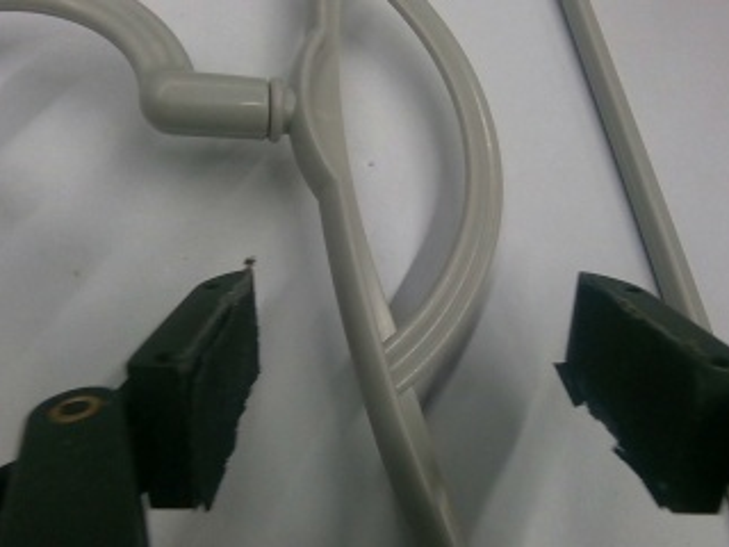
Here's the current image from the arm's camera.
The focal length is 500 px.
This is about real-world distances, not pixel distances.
Between point 675,235 and point 367,358, the distance is 9.4cm.
The z-distance from the camera to point 650,260 is 13.4cm.
The range from the camera to point 395,87 is 14.3cm.
As the crow flies, point 395,87 to point 693,495 is 11.9cm.
The distance between the lens and point 675,235 is 13.4cm.
Checking point 367,358 against point 693,495, the farther from the camera turns out to be point 367,358.
